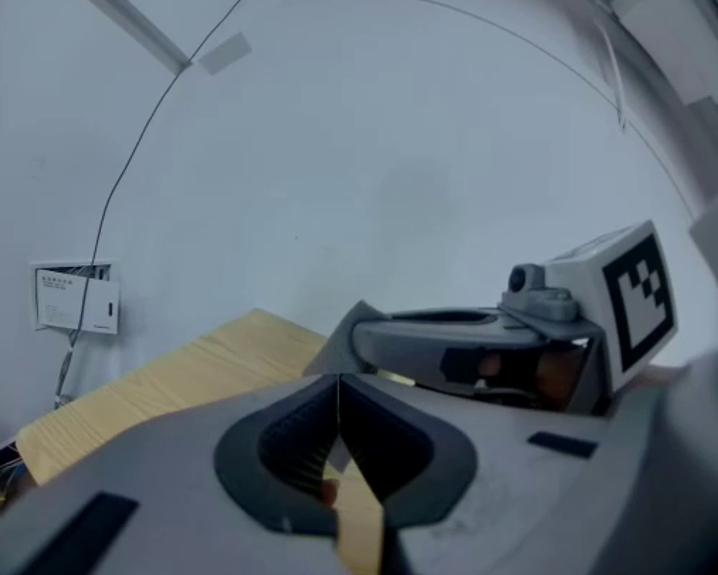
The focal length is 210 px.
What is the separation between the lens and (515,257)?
582mm

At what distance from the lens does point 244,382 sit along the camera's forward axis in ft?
1.032

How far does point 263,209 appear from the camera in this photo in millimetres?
562

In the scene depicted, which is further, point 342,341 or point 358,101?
point 358,101

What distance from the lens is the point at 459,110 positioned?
1.675 feet

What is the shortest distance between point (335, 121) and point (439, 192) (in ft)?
1.209

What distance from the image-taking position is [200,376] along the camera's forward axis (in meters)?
0.275

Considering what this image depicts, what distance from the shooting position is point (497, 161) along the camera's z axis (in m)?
0.536

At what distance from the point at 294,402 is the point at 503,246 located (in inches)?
27.28

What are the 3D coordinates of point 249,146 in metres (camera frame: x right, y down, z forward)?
(-0.337, -0.437, 0.529)

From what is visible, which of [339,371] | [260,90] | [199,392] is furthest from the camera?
[260,90]

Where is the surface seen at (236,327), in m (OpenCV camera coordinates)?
(-0.288, 0.100, 0.458)

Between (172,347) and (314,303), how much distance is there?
24.37 inches

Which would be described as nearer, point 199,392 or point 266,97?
point 199,392

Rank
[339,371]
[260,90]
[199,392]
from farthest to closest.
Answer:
[260,90], [199,392], [339,371]

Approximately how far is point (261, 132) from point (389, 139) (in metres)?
0.396

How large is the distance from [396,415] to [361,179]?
23.13 inches

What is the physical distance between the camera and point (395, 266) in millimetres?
589

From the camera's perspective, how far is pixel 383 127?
1.717 feet

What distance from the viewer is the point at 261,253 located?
22.99 inches

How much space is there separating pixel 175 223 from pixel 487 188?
1.024 meters

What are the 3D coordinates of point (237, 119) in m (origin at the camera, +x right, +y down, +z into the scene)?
(-0.389, -0.550, 0.510)

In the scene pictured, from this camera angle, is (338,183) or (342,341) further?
(338,183)
